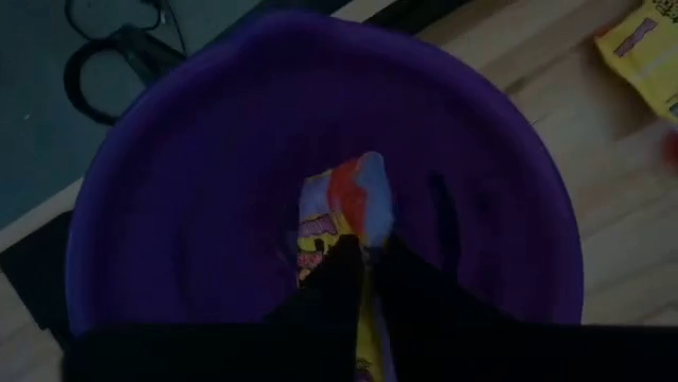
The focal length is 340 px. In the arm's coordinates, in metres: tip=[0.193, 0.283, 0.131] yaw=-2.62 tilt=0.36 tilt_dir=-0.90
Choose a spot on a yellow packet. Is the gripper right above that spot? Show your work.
Yellow packet: pixel (344, 207)
Spot straight below the gripper: (367, 223)
Gap right in the image ≈ -0.009 m
Gap up in the image ≈ 0.015 m
Image right, in the arm's axes = (cos(yaw), sin(yaw)) = (cos(-2.62), sin(-2.62)) = (-0.867, -0.498)
Image up, in the arm's axes = (-sin(yaw), cos(yaw)) = (0.498, -0.867)
Move = gap right × image right + gap up × image up = -0.009 × (-0.867, -0.498) + 0.015 × (0.498, -0.867) = (0.015, -0.009) m
Goal = tip + move = (0.193, 0.283) + (0.015, -0.009) = (0.208, 0.274) m
Distance to move = √(0.015² + (-0.009)²) = 0.017 m
Lined up (within 0.02 m)? 0.017 < 0.02, so yes
